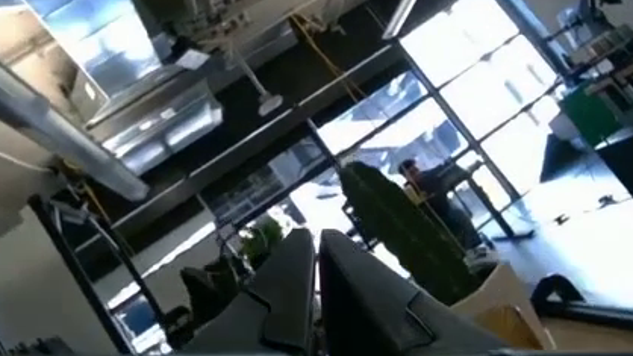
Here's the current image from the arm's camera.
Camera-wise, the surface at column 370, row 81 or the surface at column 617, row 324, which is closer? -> I'd say the surface at column 617, row 324.
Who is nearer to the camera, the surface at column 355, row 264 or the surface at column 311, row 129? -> The surface at column 355, row 264 is in front.
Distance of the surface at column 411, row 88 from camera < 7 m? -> yes
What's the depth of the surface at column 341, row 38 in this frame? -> The surface at column 341, row 38 sits about 5.13 m away.
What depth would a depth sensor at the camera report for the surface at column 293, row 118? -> I'd say 4.91 m.
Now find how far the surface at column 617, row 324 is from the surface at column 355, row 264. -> Best guess: 0.68 m.
